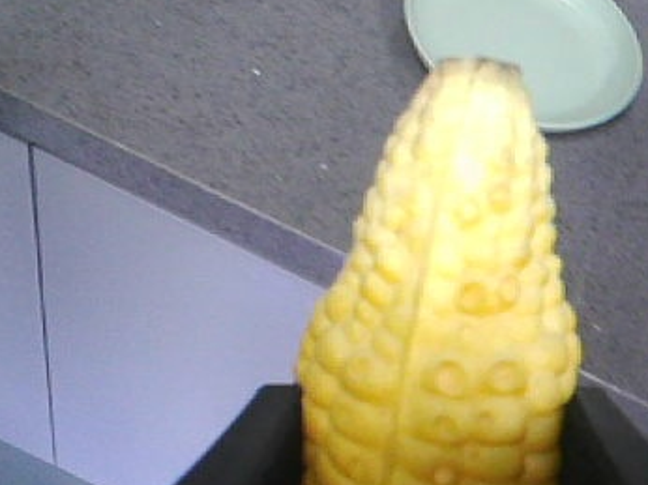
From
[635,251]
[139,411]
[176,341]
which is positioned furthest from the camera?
[139,411]

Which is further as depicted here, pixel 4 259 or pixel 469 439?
pixel 4 259

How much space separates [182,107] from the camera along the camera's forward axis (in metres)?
0.62

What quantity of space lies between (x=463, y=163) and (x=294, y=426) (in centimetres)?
3.5

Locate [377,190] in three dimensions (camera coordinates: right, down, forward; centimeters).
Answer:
(0.6, -0.6, 11.1)

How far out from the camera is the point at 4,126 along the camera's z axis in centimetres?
63.8

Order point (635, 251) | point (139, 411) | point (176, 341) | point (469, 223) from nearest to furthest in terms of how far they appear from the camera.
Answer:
point (469, 223) < point (635, 251) < point (176, 341) < point (139, 411)

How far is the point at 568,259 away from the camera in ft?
2.01

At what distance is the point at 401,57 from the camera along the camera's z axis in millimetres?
690

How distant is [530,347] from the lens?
102 millimetres

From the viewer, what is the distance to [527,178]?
0.338 ft

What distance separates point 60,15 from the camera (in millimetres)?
649

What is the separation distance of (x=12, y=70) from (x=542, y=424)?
22.59 inches

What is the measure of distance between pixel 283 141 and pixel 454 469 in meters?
0.53

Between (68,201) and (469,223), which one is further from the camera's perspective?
(68,201)

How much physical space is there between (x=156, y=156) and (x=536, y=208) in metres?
0.52

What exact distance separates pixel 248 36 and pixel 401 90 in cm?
11.6

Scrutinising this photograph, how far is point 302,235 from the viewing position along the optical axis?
0.59 m

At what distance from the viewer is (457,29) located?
709 millimetres

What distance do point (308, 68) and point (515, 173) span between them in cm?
57.5

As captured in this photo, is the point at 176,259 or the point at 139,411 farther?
the point at 139,411

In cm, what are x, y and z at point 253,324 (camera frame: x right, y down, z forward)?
(-5.1, 6.1, 70.4)

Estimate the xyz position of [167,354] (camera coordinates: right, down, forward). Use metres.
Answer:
(-0.131, 0.095, 0.815)
